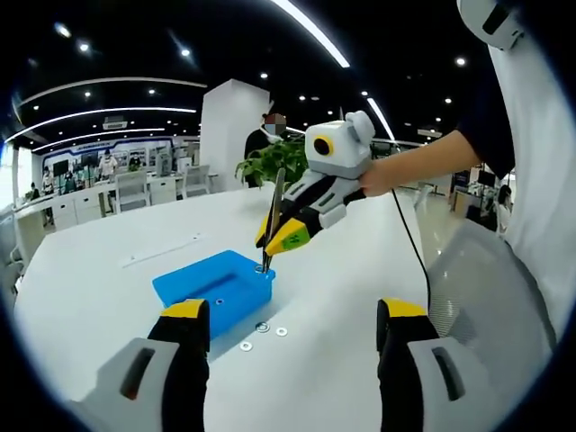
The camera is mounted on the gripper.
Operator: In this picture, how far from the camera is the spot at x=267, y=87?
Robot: 11.3 feet
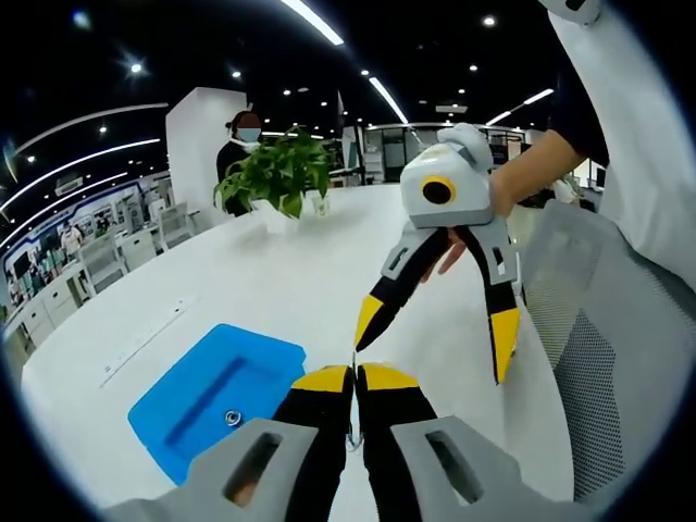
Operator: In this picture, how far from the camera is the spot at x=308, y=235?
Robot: 2.2 feet
